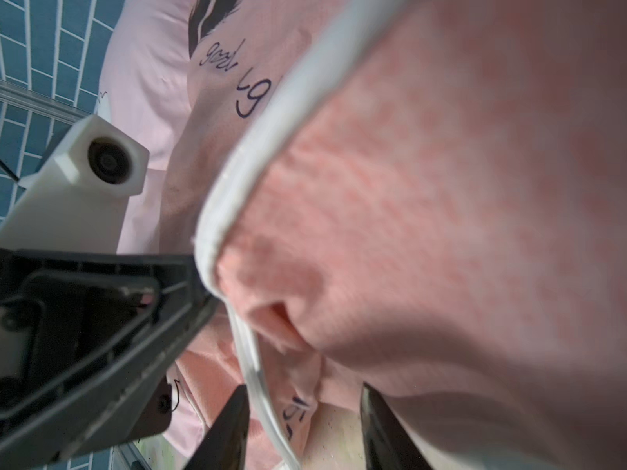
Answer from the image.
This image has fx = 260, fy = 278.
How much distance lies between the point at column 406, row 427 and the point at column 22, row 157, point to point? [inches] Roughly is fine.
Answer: ~36 inches.
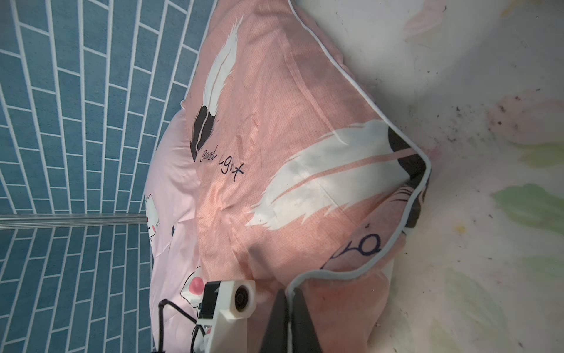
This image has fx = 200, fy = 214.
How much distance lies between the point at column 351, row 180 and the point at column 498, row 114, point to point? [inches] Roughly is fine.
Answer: ~5 inches.
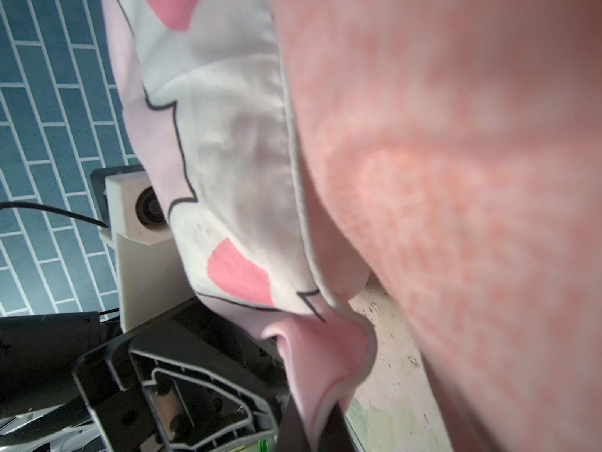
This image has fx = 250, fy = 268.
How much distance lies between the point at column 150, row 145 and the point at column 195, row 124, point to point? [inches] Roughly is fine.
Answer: ~1 inch.
